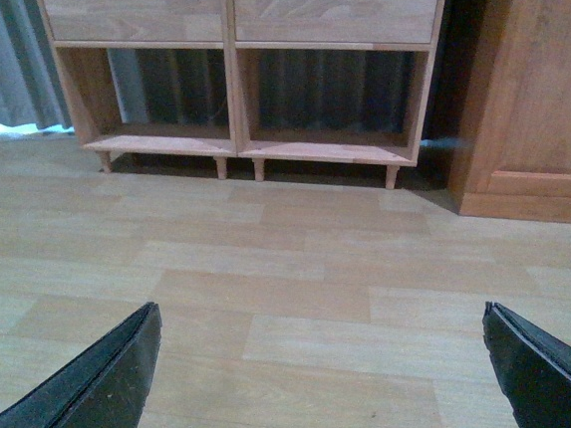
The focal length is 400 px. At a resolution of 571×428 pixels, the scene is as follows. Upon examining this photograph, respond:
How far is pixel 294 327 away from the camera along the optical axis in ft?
2.606

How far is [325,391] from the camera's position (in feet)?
2.174

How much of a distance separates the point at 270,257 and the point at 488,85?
0.717 m

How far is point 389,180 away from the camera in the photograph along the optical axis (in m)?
1.314

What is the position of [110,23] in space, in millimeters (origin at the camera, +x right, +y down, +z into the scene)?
(-514, -560, 1177)

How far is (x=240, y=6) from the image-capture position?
110.4 cm

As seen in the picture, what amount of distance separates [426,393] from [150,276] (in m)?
0.639

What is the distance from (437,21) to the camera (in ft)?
3.435

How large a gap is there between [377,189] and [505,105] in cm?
43.6

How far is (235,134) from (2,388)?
0.918 m

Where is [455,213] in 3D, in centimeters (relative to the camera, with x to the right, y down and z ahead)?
(50.8, -0.1, 117.6)

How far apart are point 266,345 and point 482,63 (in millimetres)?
919

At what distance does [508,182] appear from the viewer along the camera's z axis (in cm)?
112.5

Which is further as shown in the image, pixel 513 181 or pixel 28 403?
pixel 513 181

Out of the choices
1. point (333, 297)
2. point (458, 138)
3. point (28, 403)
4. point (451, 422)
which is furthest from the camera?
point (458, 138)

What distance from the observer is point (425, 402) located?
0.639 m

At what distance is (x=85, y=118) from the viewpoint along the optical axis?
55.64 inches

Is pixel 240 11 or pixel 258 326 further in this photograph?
pixel 240 11

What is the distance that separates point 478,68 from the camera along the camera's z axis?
1.083 metres

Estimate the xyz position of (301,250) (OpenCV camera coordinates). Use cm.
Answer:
(4.1, 9.4, 102.0)

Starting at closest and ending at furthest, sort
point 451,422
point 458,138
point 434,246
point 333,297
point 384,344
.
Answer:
point 451,422 → point 384,344 → point 333,297 → point 434,246 → point 458,138

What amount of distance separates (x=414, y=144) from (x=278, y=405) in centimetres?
90.6
